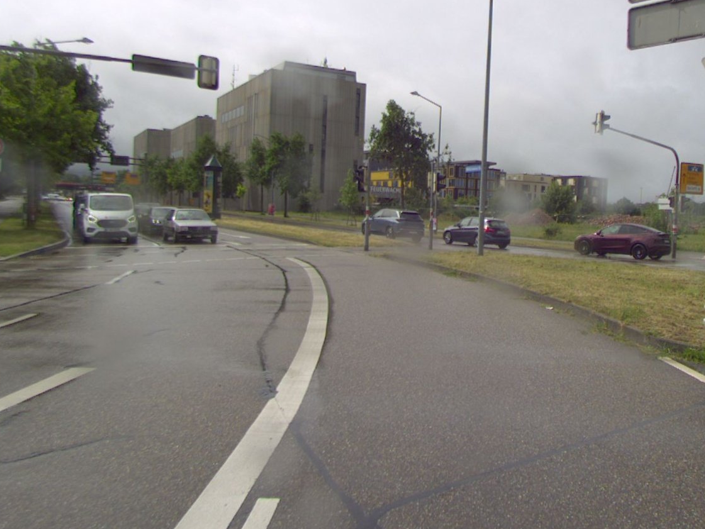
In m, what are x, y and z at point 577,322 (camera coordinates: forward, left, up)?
(8.57, -3.18, -0.80)

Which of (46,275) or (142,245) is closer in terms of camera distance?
(46,275)

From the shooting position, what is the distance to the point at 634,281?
12.4 m

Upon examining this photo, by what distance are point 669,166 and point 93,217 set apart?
26.6m

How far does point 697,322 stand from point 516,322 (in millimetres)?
2297

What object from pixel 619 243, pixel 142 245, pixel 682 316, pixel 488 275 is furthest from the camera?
pixel 619 243

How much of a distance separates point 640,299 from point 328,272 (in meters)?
7.85

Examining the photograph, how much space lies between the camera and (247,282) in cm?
1364

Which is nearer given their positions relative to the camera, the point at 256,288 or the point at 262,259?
the point at 256,288

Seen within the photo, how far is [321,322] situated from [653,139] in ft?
82.1

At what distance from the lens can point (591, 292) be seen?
33.0 ft

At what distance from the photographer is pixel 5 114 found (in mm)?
30229

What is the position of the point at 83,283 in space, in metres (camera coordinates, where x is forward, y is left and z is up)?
(12.86, 5.15, -0.35)

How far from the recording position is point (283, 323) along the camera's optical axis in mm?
8690

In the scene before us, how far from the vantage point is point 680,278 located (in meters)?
13.1

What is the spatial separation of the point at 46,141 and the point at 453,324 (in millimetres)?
31098

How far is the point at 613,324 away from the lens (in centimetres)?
811

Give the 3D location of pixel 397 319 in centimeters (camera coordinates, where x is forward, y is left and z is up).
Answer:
(895, -65, -76)

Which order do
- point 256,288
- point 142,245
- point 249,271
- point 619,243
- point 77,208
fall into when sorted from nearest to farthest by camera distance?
point 256,288
point 249,271
point 142,245
point 77,208
point 619,243

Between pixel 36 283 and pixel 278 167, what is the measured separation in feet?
226

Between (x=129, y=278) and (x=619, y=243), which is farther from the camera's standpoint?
(x=619, y=243)

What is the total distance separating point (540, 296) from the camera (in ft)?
35.8

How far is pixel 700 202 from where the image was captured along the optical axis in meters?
29.4
